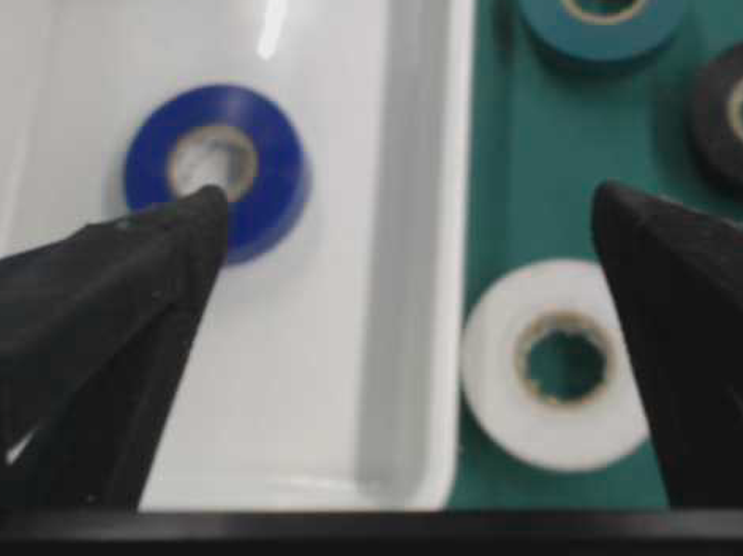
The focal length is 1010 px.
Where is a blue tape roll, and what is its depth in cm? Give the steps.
Pixel: (212, 125)
Endpoints: (143, 123), (301, 208)
Size in the image = sqrt((301 - 143)^2 + (208 - 123)^2) = 179 px
True size ≈ 7.5 cm
Depth = focal length * true size / size in the image = 1010 * 7.5 / 179 = 42.3 cm
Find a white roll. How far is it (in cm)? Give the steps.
Pixel: (585, 433)
Endpoints: (518, 269), (572, 469)
Size in the image = sqrt((572 - 518)^2 + (469 - 269)^2) = 207 px
True size ≈ 7.4 cm
Depth = focal length * true size / size in the image = 1010 * 7.4 / 207 = 36.1 cm
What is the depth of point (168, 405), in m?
0.139
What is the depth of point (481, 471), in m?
0.372
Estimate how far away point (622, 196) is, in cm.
15.2
